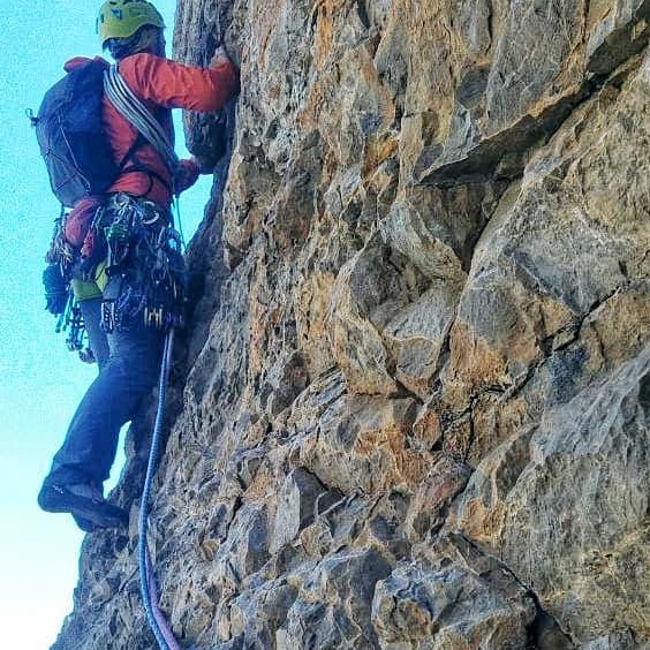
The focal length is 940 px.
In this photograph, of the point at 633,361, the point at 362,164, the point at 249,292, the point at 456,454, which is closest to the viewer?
the point at 633,361

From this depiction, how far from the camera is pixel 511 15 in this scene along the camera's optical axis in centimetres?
343

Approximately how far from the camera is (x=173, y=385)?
6481 millimetres

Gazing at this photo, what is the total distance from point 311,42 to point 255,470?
2.28 m

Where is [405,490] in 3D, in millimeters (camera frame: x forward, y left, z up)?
(3686, -309, -644)

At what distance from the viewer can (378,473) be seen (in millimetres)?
3811

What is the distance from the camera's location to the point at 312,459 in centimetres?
418

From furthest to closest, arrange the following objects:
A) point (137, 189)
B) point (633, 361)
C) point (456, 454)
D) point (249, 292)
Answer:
point (137, 189) > point (249, 292) > point (456, 454) > point (633, 361)

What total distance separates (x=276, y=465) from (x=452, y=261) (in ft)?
4.60

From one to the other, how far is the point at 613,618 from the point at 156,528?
11.2 feet

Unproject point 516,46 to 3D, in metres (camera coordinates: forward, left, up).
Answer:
(3.40, -0.68, 0.99)

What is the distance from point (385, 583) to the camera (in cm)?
332

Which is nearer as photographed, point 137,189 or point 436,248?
point 436,248

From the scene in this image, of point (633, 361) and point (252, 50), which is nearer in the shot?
point (633, 361)

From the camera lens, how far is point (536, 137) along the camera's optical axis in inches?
136

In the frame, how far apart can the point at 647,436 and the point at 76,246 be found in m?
4.82

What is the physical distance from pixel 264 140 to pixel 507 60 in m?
2.31

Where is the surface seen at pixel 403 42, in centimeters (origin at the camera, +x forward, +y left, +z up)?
(406, -33, 121)

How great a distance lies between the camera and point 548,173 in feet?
10.7

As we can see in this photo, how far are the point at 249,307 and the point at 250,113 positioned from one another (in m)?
1.20

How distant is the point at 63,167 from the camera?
6.87 m

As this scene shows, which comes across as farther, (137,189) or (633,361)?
(137,189)

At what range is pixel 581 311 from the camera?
317cm
